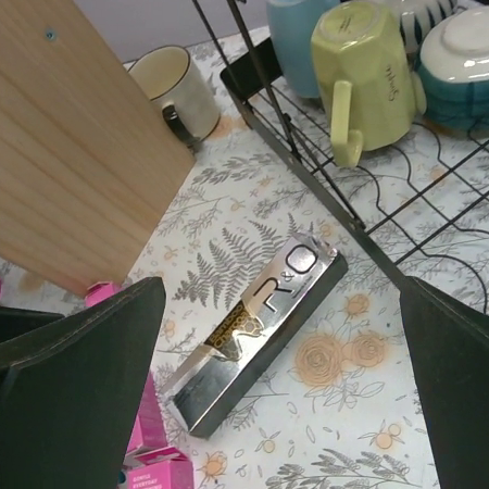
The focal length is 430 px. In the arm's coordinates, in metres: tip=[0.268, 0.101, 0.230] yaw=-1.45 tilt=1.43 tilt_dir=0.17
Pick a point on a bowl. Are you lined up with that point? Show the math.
Bowl: at (483, 60)
Spot straight below the gripper: (374, 399)
Error right in the image ≈ 0.127 m
Error up in the image ≈ 0.235 m
Image right, in the arm's axes = (cos(yaw), sin(yaw)) = (cos(-1.45), sin(-1.45)) = (0.121, -0.993)
Image up, in the arm's axes = (-sin(yaw), cos(yaw)) = (0.993, 0.121)
Move = error right × image right + error up × image up = 0.127 × (0.121, -0.993) + 0.235 × (0.993, 0.121) = (0.249, -0.098) m
Goal = tip + move = (0.268, 0.101) + (0.249, -0.098) = (0.517, 0.003) m
Length of the move = √(0.249² + (-0.098)²) = 0.268 m
Lined up (within 0.02 m)? 0.268 ≥ 0.02, so no
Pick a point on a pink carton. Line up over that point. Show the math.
Pink carton: at (149, 431)
Spot straight below the gripper: (374, 399)
Error right in the image ≈ -0.180 m
Error up in the image ≈ -0.019 m
Image right, in the arm's axes = (cos(yaw), sin(yaw)) = (cos(-1.45), sin(-1.45)) = (0.121, -0.993)
Image up, in the arm's axes = (-sin(yaw), cos(yaw)) = (0.993, 0.121)
Move = error right × image right + error up × image up = -0.180 × (0.121, -0.993) + (-0.019) × (0.993, 0.121) = (-0.041, 0.176) m
Goal = tip + move = (0.268, 0.101) + (-0.041, 0.176) = (0.227, 0.277) m
Length of the move = √((-0.041)² + 0.176²) = 0.181 m
Lined up to begin with (within 0.02 m)? 0.181 ≥ 0.02, so no
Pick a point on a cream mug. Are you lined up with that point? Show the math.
Cream mug: at (166, 73)
Spot straight below the gripper: (374, 399)
Error right in the image ≈ -0.179 m
Error up in the image ≈ 0.337 m
Image right, in the arm's axes = (cos(yaw), sin(yaw)) = (cos(-1.45), sin(-1.45)) = (0.121, -0.993)
Image up, in the arm's axes = (-sin(yaw), cos(yaw)) = (0.993, 0.121)
Move = error right × image right + error up × image up = -0.179 × (0.121, -0.993) + 0.337 × (0.993, 0.121) = (0.313, 0.219) m
Goal = tip + move = (0.268, 0.101) + (0.313, 0.219) = (0.581, 0.320) m
Length of the move = √(0.313² + 0.219²) = 0.382 m
Lined up (within 0.02 m)? 0.382 ≥ 0.02, so no
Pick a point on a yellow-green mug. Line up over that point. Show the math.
Yellow-green mug: at (360, 57)
Spot straight below the gripper: (374, 399)
Error right in the image ≈ 0.033 m (measured in the arm's xy plane; from this camera angle, the point appears left of the landing spot)
Error up in the image ≈ 0.225 m
Image right, in the arm's axes = (cos(yaw), sin(yaw)) = (cos(-1.45), sin(-1.45)) = (0.121, -0.993)
Image up, in the arm's axes = (-sin(yaw), cos(yaw)) = (0.993, 0.121)
Move = error right × image right + error up × image up = 0.033 × (0.121, -0.993) + 0.225 × (0.993, 0.121) = (0.227, -0.006) m
Goal = tip + move = (0.268, 0.101) + (0.227, -0.006) = (0.495, 0.095) m
Length of the move = √(0.227² + (-0.006)²) = 0.227 m
Lined up to begin with (within 0.02 m)? 0.227 ≥ 0.02, so no
